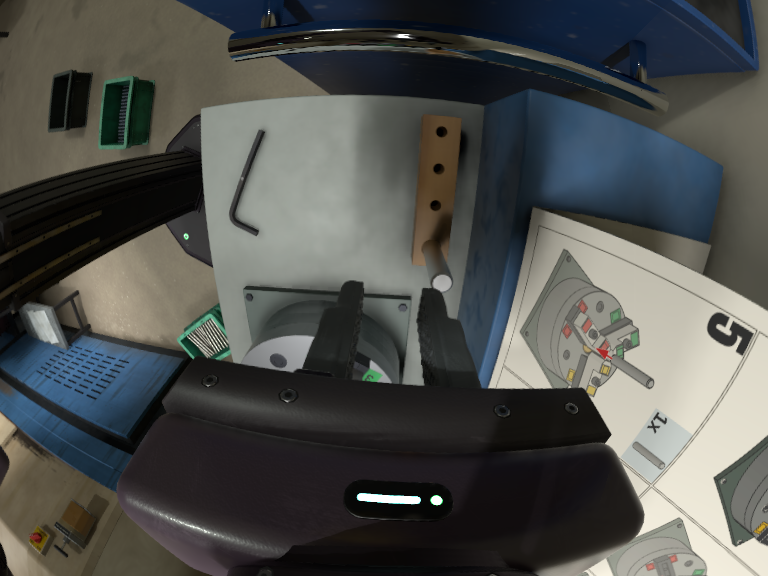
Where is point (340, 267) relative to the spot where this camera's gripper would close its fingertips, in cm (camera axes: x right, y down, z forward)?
(-4.5, -2.6, 13.8)

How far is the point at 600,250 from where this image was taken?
133 mm

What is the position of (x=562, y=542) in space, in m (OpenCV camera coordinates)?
(0.032, 0.045, 0.037)

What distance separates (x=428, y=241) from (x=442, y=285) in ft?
0.224

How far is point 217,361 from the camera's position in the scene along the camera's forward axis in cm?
7.5

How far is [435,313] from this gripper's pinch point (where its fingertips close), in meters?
0.034

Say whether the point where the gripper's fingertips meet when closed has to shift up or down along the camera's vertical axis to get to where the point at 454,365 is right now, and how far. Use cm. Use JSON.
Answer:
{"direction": "down", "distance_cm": 1.9}

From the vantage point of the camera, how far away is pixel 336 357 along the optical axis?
0.334 ft

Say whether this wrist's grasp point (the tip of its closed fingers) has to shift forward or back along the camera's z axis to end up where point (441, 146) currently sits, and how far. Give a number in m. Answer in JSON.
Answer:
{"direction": "forward", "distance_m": 0.065}

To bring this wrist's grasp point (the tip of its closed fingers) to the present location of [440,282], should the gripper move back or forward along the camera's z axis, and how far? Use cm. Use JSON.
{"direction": "forward", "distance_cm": 3.8}

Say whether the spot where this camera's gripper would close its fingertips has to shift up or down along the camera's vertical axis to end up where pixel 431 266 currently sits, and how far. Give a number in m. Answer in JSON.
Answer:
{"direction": "up", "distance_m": 0.022}

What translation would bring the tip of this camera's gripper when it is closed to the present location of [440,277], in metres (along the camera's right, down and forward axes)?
(0.032, -0.014, 0.037)

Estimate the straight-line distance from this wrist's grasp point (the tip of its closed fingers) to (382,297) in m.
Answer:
0.141

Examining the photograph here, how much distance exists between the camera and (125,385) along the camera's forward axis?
1.108 metres

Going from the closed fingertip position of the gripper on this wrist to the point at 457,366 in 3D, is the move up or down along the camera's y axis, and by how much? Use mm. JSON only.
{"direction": "down", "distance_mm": 19}

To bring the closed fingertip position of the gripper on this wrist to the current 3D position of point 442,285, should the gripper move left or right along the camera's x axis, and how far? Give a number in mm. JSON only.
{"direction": "right", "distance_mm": 34}

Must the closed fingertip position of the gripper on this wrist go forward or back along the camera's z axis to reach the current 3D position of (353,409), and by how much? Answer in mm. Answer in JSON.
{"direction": "back", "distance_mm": 97}

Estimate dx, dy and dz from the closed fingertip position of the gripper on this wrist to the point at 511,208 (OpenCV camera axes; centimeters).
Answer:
(7.4, -5.5, 1.6)
